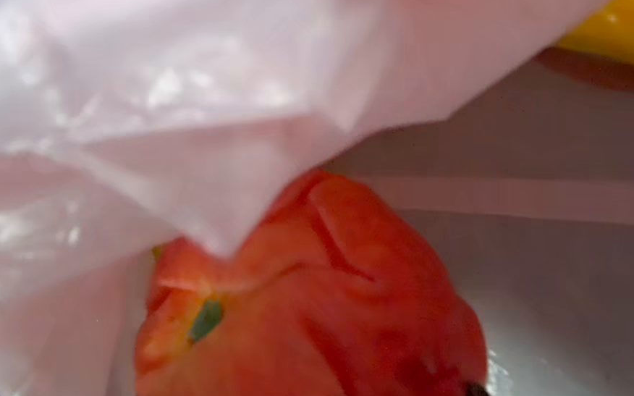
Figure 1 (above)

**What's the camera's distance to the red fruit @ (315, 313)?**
About 76 millimetres.

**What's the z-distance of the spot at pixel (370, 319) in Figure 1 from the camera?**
About 78 millimetres.

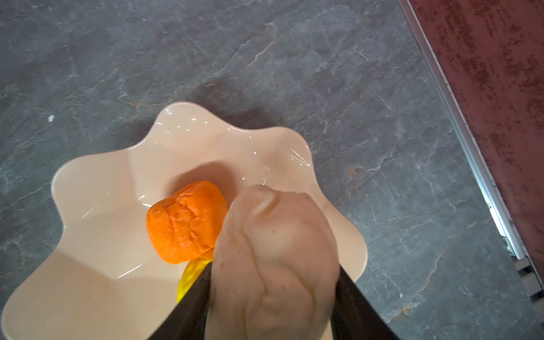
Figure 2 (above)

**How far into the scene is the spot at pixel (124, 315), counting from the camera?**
About 166 millimetres.

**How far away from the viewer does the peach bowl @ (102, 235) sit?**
About 165 millimetres.

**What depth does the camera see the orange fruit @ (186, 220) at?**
About 144 millimetres.

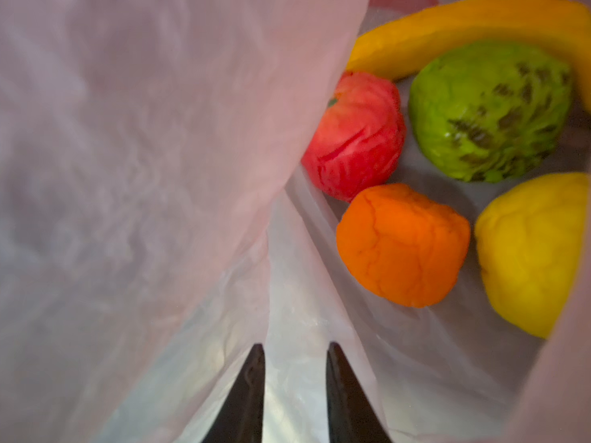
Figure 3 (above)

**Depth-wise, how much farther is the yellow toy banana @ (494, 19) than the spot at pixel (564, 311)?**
About 27 millimetres.

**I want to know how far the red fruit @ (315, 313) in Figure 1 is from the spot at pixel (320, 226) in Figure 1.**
About 14 millimetres.

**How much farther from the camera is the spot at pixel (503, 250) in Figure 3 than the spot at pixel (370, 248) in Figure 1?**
46 millimetres.

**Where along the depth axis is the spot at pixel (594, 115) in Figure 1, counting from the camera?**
About 123 millimetres.

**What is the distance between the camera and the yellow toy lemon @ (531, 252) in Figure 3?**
About 118 millimetres.

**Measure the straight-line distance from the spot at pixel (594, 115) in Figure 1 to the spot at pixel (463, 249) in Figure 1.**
About 47 millimetres.

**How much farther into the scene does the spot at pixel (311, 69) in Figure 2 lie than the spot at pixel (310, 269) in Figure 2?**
About 164 millimetres.

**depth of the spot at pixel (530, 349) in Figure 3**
About 153 millimetres.

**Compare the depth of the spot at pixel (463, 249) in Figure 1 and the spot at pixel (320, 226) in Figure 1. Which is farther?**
The spot at pixel (463, 249) in Figure 1.

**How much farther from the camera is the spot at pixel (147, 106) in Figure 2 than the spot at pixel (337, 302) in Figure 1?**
143 millimetres.

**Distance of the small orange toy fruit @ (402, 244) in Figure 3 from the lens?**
About 129 millimetres.

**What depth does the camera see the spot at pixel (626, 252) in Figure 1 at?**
About 122 millimetres.

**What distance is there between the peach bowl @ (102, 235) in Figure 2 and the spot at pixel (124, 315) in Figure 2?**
About 68 millimetres.

